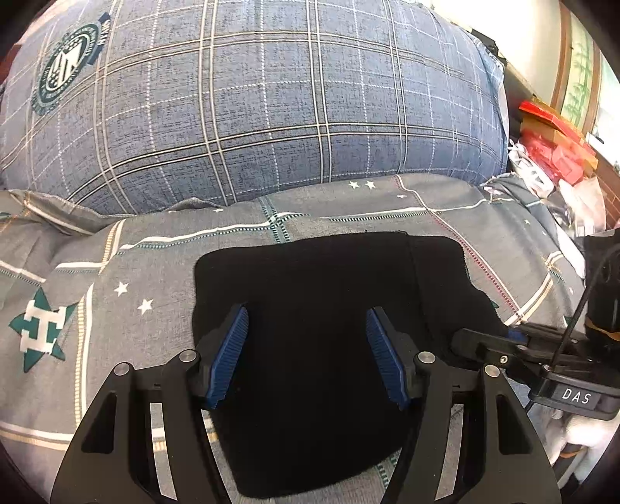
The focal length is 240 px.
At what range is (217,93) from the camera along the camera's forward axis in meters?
0.243

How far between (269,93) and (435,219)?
0.969ft

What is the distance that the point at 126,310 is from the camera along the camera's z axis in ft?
0.565

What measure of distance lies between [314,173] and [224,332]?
0.310 meters

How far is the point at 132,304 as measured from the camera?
17.7 centimetres

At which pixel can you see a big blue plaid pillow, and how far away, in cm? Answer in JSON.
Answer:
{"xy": [252, 109], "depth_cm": 26.9}

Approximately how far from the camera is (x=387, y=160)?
381 mm

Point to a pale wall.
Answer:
(535,43)

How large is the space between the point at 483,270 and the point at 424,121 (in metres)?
0.297

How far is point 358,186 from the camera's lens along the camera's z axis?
0.362 metres

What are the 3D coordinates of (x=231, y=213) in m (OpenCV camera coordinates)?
(-0.098, -0.052, 0.296)

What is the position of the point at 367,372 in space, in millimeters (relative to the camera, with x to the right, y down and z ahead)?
(34, 66, 118)

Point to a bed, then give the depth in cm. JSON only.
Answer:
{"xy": [388, 209], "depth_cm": 32.0}

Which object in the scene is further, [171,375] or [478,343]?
[478,343]

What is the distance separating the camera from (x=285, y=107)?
28.3 cm

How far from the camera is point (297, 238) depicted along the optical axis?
24.9 cm

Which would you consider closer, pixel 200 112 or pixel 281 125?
pixel 200 112

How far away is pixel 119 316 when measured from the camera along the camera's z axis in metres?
0.166

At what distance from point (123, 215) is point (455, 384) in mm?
390

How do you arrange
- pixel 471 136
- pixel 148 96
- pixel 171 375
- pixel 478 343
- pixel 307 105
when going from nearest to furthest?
pixel 171 375, pixel 478 343, pixel 148 96, pixel 307 105, pixel 471 136
